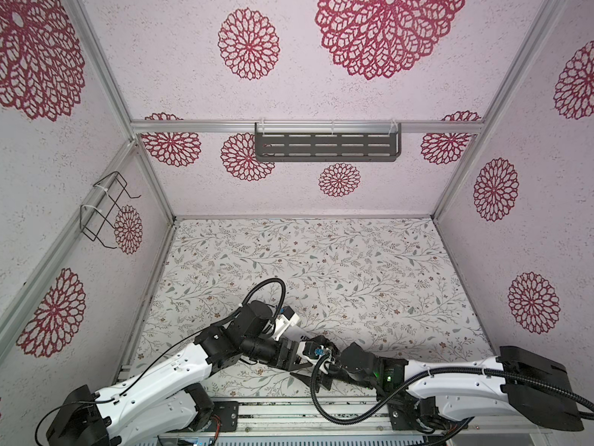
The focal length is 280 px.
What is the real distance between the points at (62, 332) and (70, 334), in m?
0.031
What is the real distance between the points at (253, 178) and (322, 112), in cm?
36.6
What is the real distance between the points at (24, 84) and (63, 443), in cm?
68.9
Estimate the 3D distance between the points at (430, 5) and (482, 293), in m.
0.897
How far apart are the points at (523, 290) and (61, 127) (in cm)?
131.9
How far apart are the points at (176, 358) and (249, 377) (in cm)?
36.3
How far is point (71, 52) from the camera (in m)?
0.715
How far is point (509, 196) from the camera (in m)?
0.876
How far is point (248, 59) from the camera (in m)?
0.807
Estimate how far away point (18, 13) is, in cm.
57.5
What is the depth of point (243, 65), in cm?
82.1
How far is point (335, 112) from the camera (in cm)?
93.2
